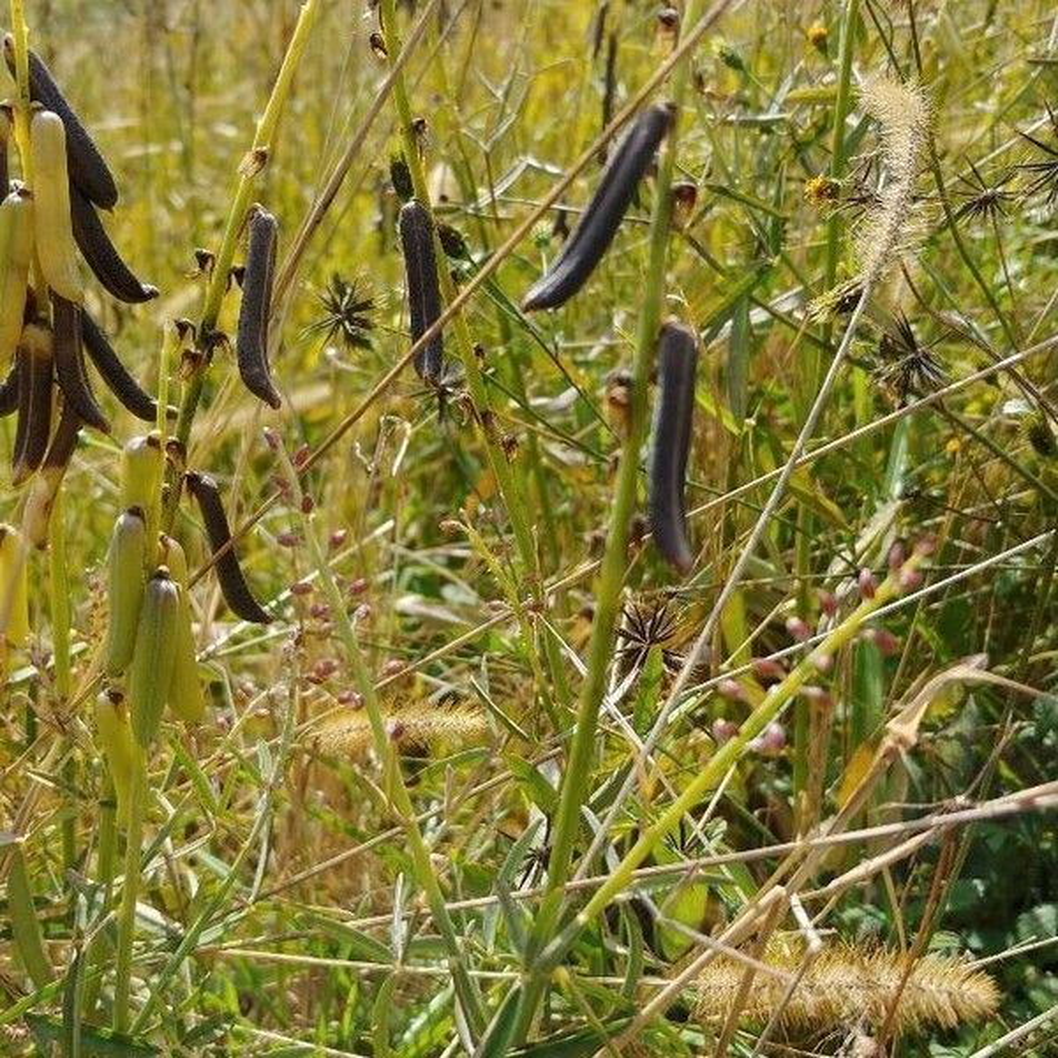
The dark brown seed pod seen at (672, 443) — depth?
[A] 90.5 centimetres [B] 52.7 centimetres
[B]
